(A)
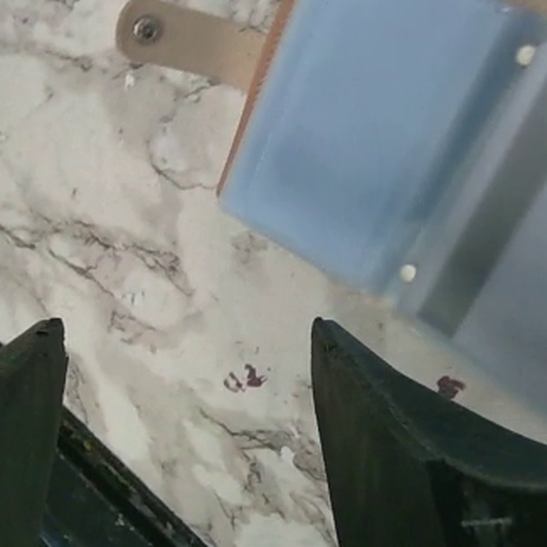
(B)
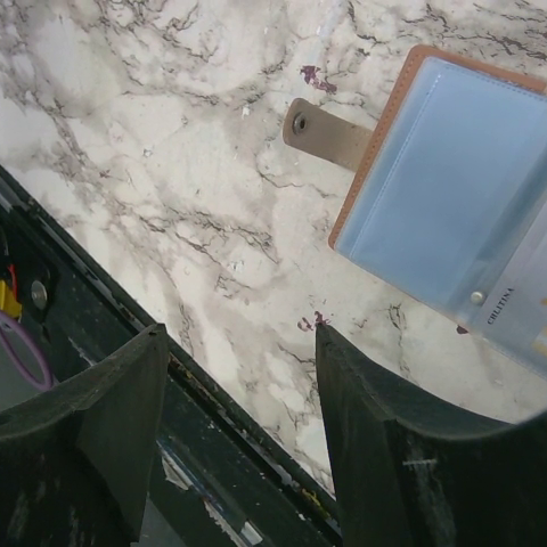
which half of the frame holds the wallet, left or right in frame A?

right

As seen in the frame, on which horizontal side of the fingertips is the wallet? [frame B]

right

